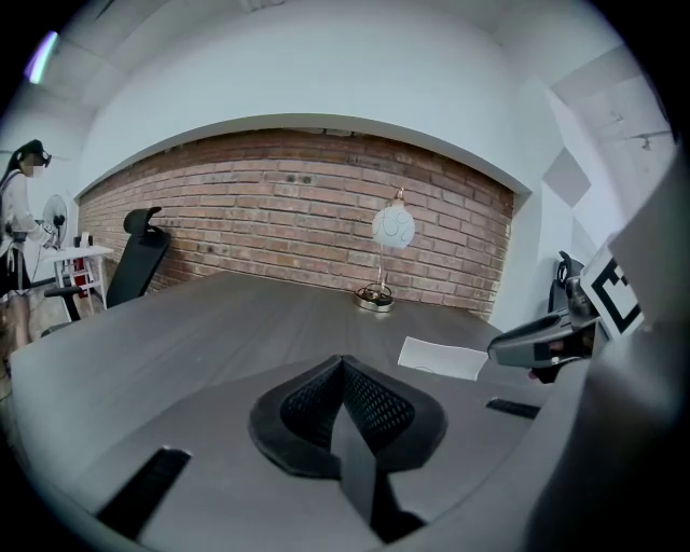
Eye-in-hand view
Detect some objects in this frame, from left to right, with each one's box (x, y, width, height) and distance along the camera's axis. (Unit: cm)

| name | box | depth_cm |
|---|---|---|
| white table lamp | [355, 189, 60, 123] | 42.8 |
| white paper sheet | [398, 337, 89, 44] | 24.2 |

